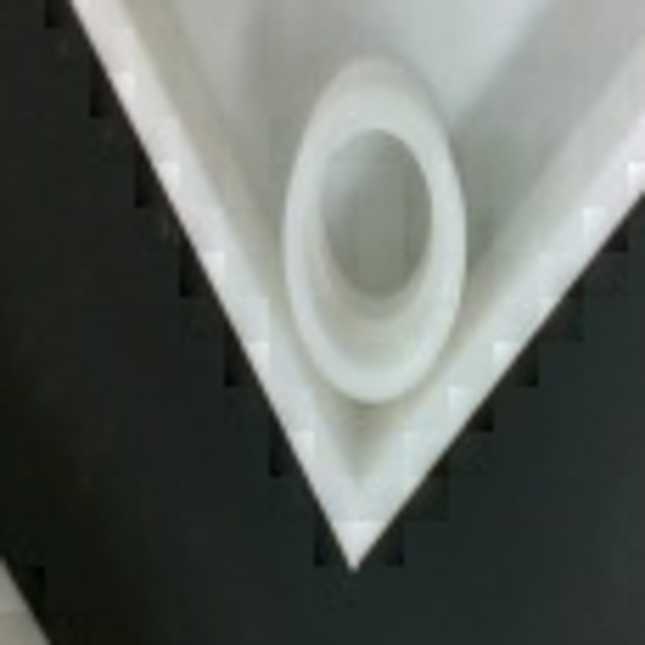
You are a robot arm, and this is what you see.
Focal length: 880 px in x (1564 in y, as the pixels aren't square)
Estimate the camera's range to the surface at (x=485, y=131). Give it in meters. 0.179 m
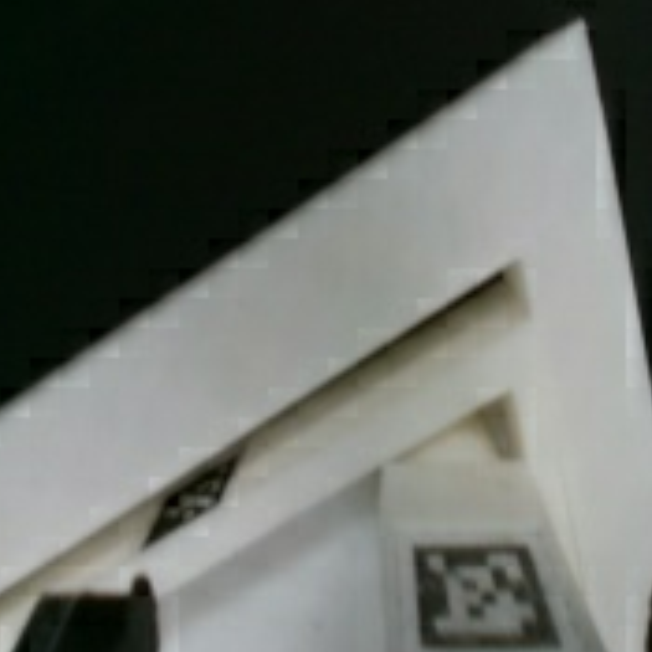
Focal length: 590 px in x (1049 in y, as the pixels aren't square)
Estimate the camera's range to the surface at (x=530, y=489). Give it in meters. 0.112 m
